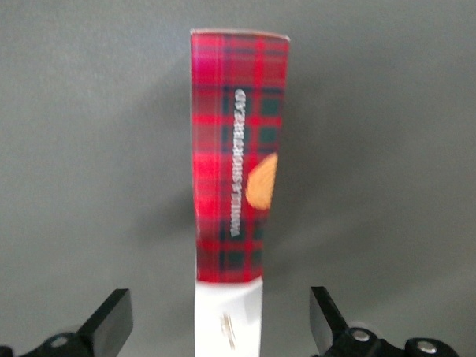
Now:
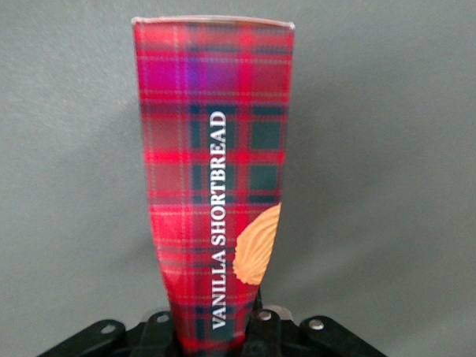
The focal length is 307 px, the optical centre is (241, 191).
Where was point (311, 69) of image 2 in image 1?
[307, 52]
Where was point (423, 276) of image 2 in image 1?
[400, 241]
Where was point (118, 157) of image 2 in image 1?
[138, 124]
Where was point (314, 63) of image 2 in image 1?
[309, 47]
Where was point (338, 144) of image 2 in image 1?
[328, 120]
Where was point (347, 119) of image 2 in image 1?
[337, 97]
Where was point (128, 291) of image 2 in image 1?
[142, 244]
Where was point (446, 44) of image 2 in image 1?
[425, 34]
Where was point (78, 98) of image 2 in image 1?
[106, 71]
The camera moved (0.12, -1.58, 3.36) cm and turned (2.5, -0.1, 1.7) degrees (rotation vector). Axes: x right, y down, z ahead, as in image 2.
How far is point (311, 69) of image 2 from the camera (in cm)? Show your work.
Match in image 1: (307, 52)
Lens distortion: small
Without the rotation = (307, 52) rotated by (-2.5, 0.1, -1.7) degrees = (302, 66)
Disparity in x = 302 − 311 = -9 px, too small to triangulate
Depth by eye ≈ 19.0 cm
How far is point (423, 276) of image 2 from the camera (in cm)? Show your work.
Match in image 1: (400, 241)
Lens distortion: small
Without the rotation = (400, 241) rotated by (-2.5, 0.1, -1.7) degrees = (404, 250)
Disparity in y = 250 − 276 = -26 px
Pixels from centre = 250 − 191 = 59 px
Depth = (focal length × move down − pixels from centre × move ahead) ÷ disparity = (307 × (-1.58) − 59 × 3.36) ÷ (-26) = (-485.06 − 198.24) ÷ (-26) = -683.3 ÷ (-26) = 26.3 cm
